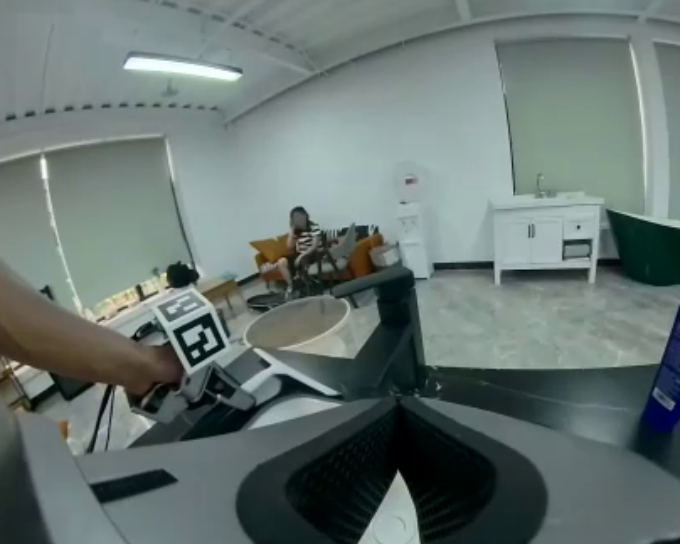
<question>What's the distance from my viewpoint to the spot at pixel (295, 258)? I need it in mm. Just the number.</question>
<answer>3135</answer>
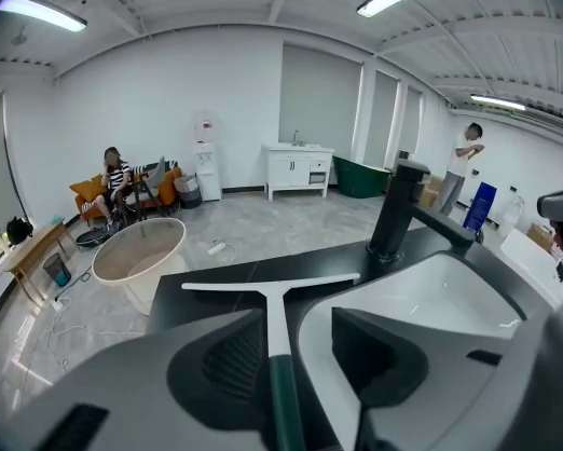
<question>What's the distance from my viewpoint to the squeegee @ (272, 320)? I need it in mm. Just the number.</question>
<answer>144</answer>
